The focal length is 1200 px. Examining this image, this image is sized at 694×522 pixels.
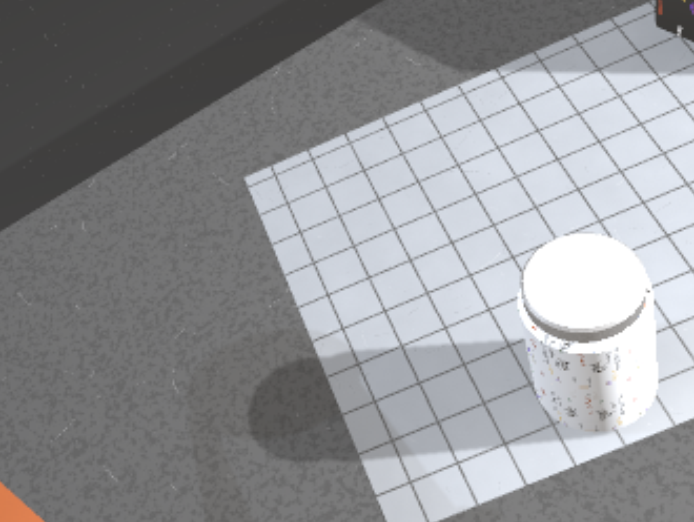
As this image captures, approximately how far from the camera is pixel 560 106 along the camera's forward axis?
38.31 inches

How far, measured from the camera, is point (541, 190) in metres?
0.93

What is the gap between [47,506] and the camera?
0.86 m

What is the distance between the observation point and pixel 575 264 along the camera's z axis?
2.419 feet

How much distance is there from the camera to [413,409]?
84.5 centimetres

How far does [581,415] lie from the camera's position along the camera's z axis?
0.79 metres

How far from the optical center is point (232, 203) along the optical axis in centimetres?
99.0

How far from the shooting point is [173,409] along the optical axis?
0.89 m
